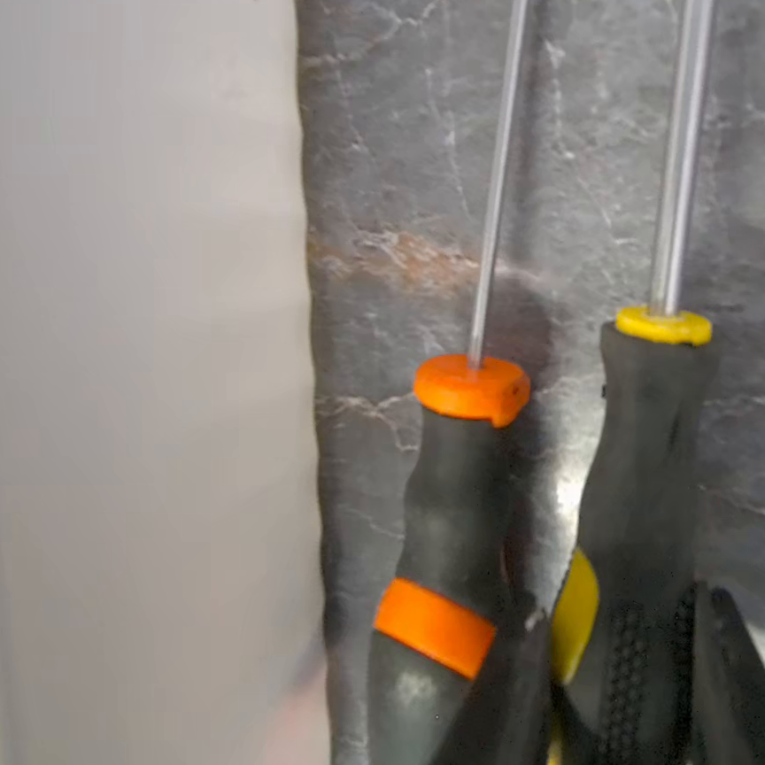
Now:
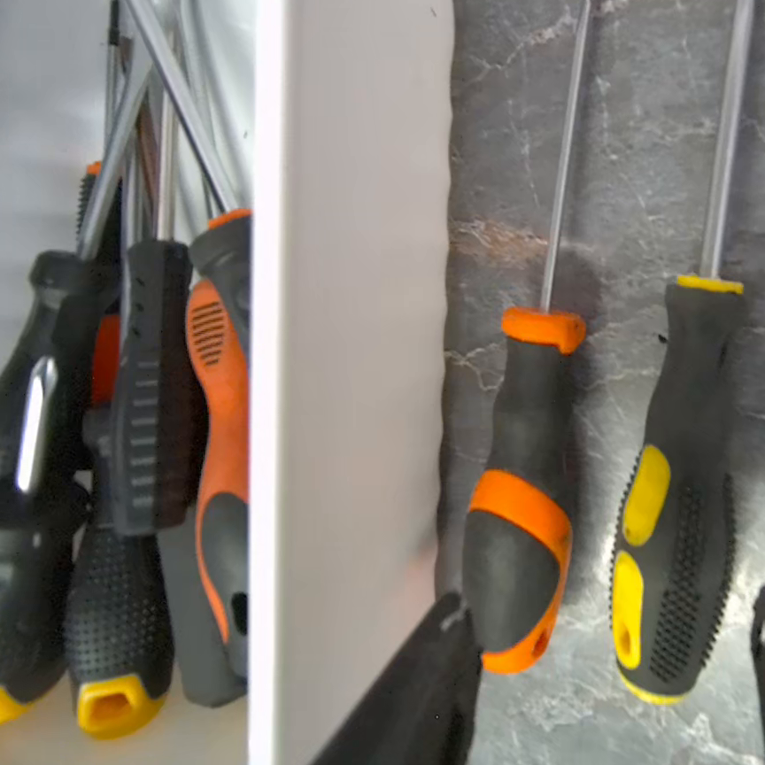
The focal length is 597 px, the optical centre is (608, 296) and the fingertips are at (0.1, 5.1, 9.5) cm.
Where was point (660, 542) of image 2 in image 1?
[585, 682]
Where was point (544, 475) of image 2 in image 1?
[471, 587]
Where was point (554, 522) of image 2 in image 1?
[483, 650]
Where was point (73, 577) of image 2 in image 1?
out of view
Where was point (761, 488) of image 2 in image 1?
[756, 600]
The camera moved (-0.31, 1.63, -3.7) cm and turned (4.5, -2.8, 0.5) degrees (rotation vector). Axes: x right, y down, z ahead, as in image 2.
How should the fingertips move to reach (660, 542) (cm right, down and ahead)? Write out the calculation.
Match in image 1: (585, 682)
Lens distortion: small
Without the rotation = (585, 682) rotated by (-4.5, 2.8, -0.5) degrees = (617, 752)
Disparity in y = 752 − 542 = 210 px
Pixels from centre = 752 − 296 = 456 px
Depth = (focal length × move down − pixels from centre × move ahead) / disparity = (597 × 1.63 − 456 × (-3.7)) / 210 = (973.11 − (-1687.2)) / 210 = 2660.31 / 210 = 12.7 cm
Right of the camera ≈ 1.1 cm
Down from the camera ≈ 4.9 cm
Offset = (right, down, depth) − fingertips = (1.1, 4.9, 12.7) − (0.1, 5.1, 9.5) = (1.0, -0.2, 3.2) cm
Would closing now pinch that exact spot? no
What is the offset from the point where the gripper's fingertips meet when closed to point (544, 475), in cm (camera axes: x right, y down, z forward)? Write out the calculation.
Match in image 1: (471, 587)
Lens distortion: small
Without the rotation = (471, 587) rotated by (-4.5, 2.8, -0.5) degrees = (499, 645)
Disparity in y = 645 − 475 = 170 px
Pixels from centre = 645 − 296 = 349 px
Depth = (focal length × move down − pixels from centre × move ahead) / disparity = (597 × 1.63 − 349 × (-3.7)) / 170 = (973.11 − (-1291.3)) / 170 = 2264.41 / 170 = 13.3 cm
Right of the camera ≈ -1.4 cm
Down from the camera ≈ 3.7 cm
Offset = (right, down, depth) − fingertips = (-1.4, 3.7, 13.3) − (0.1, 5.1, 9.5) = (-1.5, -1.4, 3.8) cm
Would closing now pinch that exact spot? no
